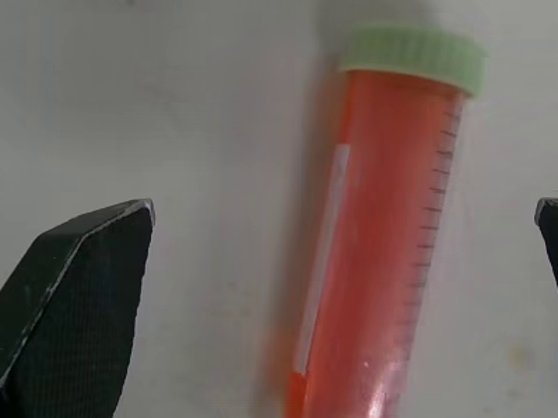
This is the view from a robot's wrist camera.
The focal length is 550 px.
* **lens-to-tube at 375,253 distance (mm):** 136
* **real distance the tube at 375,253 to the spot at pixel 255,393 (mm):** 52
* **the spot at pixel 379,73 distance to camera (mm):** 132
